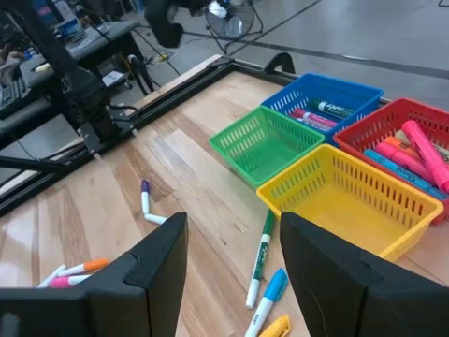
Q: A lid slides in horizontally and hides the green marker seen at (265, 240) only after hiding the blue marker seen at (383, 160). From which side of the image does it enter: right or left?
A: right
Q: If I want a cropped picture showing the green marker seen at (265, 240) without the blue marker seen at (383, 160), should I cut from the left or right side?
A: right
Q: If a horizontal line sweeps down the photo from its top edge, which would it touch first, the green marker seen at (265, 240) or the blue marker seen at (383, 160)?
A: the blue marker
